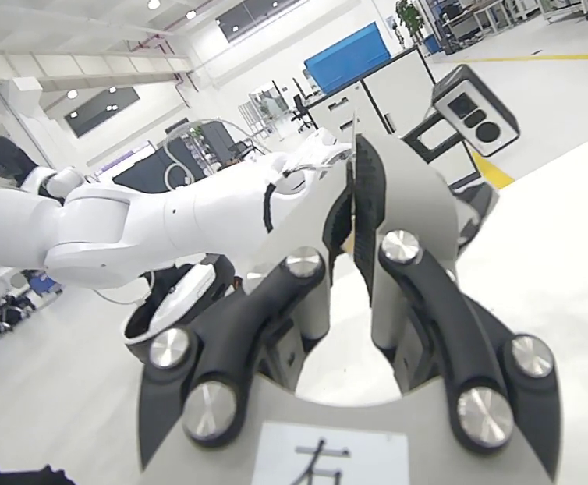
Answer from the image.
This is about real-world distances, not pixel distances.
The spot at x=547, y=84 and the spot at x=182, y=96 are 5.8 m apart.
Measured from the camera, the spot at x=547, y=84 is 2.6 m away.
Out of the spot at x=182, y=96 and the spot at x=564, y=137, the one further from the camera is the spot at x=182, y=96.
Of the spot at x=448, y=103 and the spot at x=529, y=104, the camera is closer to the spot at x=448, y=103.
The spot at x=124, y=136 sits 6.6 m from the camera.
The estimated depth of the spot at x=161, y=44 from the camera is 6.4 m.
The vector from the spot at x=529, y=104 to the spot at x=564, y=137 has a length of 0.8 m.
